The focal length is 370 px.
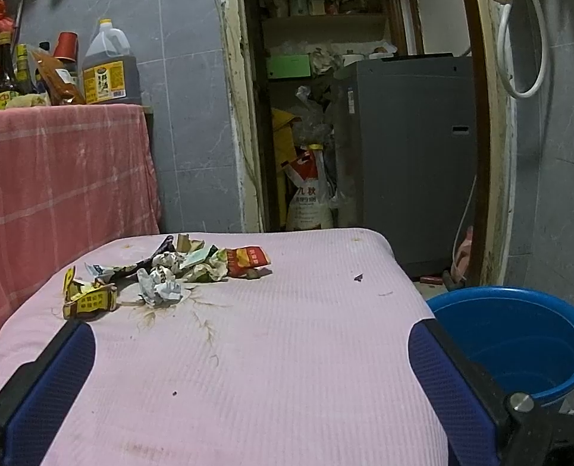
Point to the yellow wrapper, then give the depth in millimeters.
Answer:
(87,299), 321 millimeters

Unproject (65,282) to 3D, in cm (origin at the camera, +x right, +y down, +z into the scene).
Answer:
(-23.3, 5.5, 33.3)

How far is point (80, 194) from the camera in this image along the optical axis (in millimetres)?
538

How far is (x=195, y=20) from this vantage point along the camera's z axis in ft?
2.573

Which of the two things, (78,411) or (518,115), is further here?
(518,115)

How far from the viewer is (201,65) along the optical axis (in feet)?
2.699

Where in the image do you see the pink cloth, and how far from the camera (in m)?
[206,324], 0.312 m

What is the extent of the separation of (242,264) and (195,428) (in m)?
0.235

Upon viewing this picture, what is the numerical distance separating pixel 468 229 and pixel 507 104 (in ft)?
1.924

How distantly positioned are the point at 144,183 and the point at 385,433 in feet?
2.430

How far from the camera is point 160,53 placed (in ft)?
2.650

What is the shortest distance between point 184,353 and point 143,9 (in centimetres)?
88.6

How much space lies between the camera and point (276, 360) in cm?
27.0

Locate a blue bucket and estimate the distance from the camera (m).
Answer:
(516,342), 0.479 m

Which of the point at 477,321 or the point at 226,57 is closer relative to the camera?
the point at 477,321

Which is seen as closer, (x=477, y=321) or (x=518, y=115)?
(x=477, y=321)

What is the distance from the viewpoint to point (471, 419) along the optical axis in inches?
2.74

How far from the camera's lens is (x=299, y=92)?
1788 mm

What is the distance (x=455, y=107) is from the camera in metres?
1.194

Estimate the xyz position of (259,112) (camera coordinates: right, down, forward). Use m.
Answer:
(-0.076, -0.345, 1.003)
